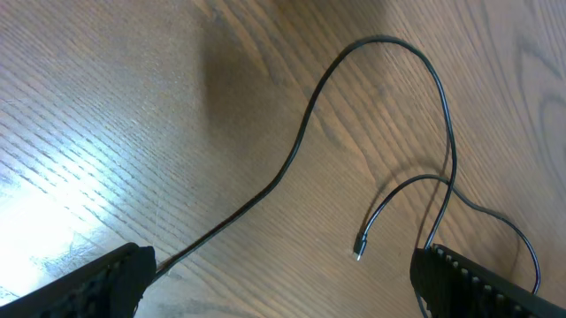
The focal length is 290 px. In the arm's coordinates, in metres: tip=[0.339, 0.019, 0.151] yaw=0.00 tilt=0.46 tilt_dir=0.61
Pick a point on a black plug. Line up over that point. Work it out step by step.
Black plug: pixel (360, 243)
Going straight down, the gripper lands at: (211, 164)
Offset right in the image: about 0.155 m
Offset up in the image: about -0.099 m
Image right, in the arm's axes = (cos(yaw), sin(yaw)) = (cos(0.00), sin(0.00)) = (1.000, 0.000)
Image up, in the arm's axes = (-sin(yaw), cos(yaw)) = (0.000, 1.000)
Move = offset right * image right + offset up * image up = 0.155 * (1.000, 0.000) + (-0.099) * (0.000, 1.000) = (0.155, -0.099) m
Target = tip + move = (0.339, 0.019) + (0.155, -0.099) = (0.494, -0.080) m
Length of the move = sqrt(0.155^2 + (-0.099)^2) = 0.184 m
Already lined up (within 0.02 m)? 0.184 >= 0.02, so no
